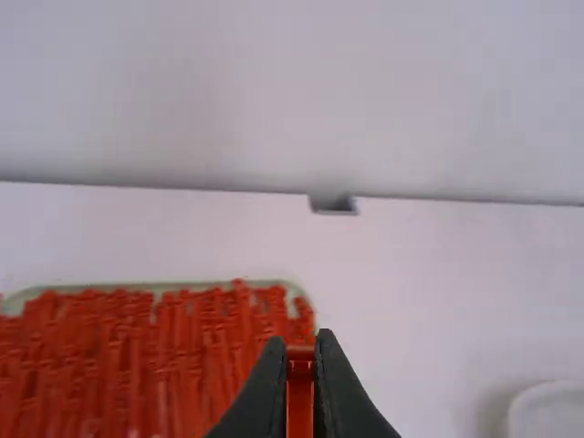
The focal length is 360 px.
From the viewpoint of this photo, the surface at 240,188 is 44.5 cm away.
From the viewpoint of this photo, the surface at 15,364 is 25.0 cm away.
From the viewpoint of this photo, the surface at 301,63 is 32.7 cm away.
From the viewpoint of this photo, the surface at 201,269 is 35.1 cm away.
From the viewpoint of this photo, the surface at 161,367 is 27.6 cm away.
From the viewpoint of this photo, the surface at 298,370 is 8.6 cm away.
